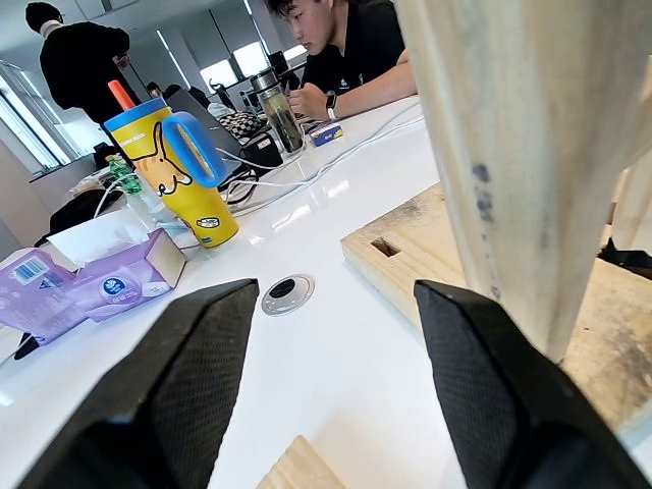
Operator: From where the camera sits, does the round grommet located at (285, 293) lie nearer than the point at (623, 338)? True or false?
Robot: false
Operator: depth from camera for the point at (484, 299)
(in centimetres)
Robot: 7.2cm
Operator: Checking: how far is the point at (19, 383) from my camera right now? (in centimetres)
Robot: 38.4cm
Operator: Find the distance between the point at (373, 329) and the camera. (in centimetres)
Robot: 23.5cm
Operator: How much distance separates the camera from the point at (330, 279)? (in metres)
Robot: 0.307m
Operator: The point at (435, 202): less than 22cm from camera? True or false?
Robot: false
